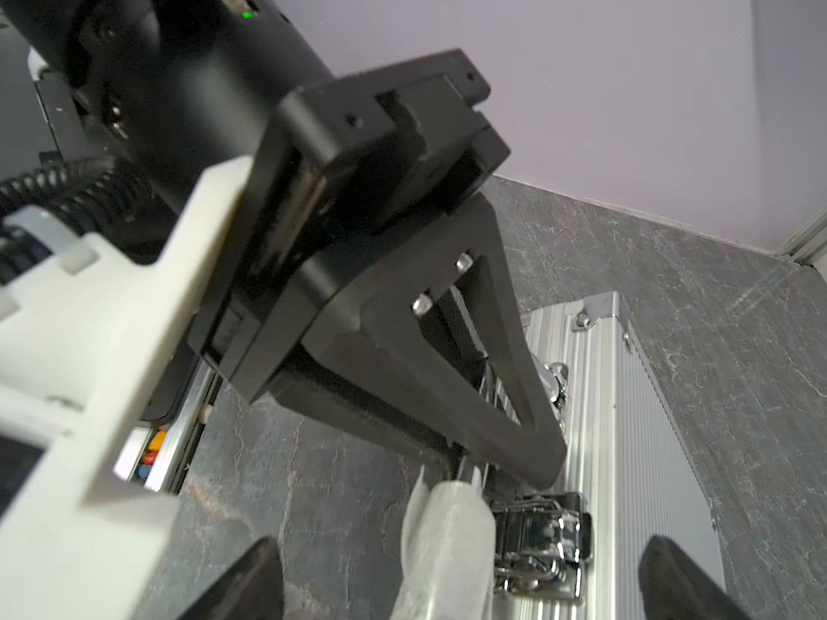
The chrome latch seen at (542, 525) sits 3.7cm from the gripper's fingertips.
